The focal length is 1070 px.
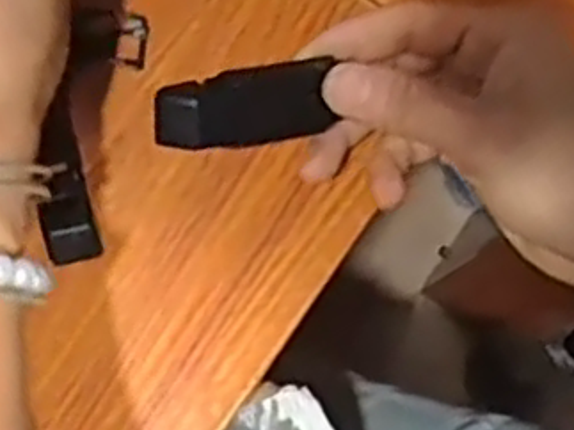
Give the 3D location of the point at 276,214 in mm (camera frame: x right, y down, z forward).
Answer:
(-4, 0, 384)

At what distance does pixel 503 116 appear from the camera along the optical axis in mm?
320

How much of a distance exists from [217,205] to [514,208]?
108 mm

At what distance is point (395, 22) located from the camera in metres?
0.35

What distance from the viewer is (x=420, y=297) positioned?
0.96 metres

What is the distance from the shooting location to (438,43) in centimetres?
34.5

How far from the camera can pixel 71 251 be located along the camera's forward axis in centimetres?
36.9

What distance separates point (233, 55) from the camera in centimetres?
39.3

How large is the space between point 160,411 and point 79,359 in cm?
3.3

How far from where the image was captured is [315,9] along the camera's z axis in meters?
0.40

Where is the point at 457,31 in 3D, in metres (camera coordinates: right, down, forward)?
(0.053, -0.058, 0.340)

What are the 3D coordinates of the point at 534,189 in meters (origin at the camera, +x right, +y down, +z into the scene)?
(0.071, -0.008, 0.319)

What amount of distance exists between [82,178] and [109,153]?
13 mm

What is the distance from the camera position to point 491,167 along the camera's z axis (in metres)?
0.32

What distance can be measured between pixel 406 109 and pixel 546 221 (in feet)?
0.17

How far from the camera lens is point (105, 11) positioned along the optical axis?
391mm
